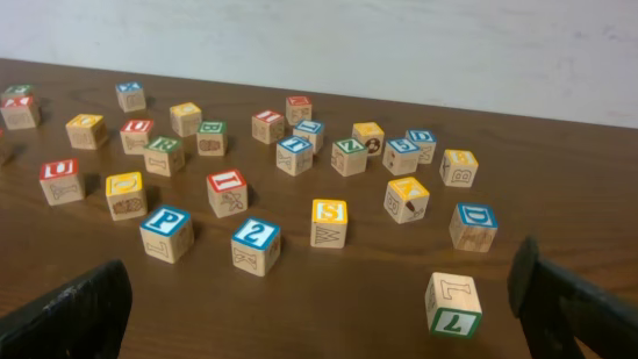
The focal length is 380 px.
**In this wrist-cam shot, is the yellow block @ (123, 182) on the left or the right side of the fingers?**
left

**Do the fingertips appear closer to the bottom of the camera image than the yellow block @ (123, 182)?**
Yes

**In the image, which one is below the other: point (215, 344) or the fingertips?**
Point (215, 344)

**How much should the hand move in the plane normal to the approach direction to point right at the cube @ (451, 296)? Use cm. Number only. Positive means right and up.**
[9.2, -12.5]

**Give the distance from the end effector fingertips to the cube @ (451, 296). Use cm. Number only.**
19.9

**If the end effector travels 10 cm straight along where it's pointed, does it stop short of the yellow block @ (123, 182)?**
Yes

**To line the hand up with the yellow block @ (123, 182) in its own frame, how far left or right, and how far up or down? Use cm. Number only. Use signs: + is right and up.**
[-17.7, -9.2]

